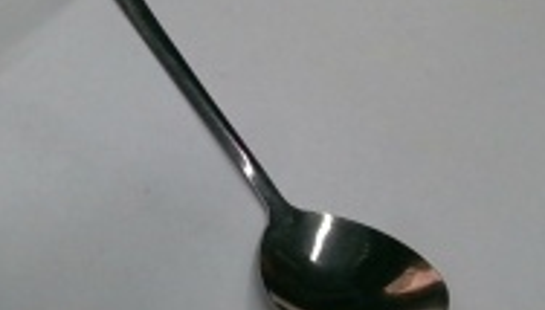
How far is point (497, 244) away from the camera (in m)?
0.18

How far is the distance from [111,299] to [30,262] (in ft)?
0.07

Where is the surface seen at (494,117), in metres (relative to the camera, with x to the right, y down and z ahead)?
(0.070, -0.012, 0.210)

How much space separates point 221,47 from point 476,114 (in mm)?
85

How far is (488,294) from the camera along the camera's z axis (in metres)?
0.17

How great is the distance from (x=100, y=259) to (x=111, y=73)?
0.07 meters

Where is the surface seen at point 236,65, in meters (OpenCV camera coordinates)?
(-0.012, -0.029, 0.206)

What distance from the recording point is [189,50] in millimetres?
207

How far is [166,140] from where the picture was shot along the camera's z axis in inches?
7.11

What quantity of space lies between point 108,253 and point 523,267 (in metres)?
0.11

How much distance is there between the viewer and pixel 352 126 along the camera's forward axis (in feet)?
0.65

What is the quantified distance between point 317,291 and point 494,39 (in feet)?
0.45

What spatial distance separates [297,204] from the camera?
17.4 cm

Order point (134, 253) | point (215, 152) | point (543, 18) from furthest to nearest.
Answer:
point (543, 18), point (215, 152), point (134, 253)

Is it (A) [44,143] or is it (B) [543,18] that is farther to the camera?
(B) [543,18]

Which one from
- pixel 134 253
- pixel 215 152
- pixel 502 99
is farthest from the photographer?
pixel 502 99

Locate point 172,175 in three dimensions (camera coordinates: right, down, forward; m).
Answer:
(-0.028, 0.006, 0.173)

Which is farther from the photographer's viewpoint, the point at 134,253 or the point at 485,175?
the point at 485,175

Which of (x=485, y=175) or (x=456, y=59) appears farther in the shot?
(x=456, y=59)

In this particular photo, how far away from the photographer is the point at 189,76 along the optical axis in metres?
0.20

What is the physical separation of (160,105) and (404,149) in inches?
2.93

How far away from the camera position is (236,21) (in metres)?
0.22

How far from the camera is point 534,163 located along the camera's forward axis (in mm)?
199
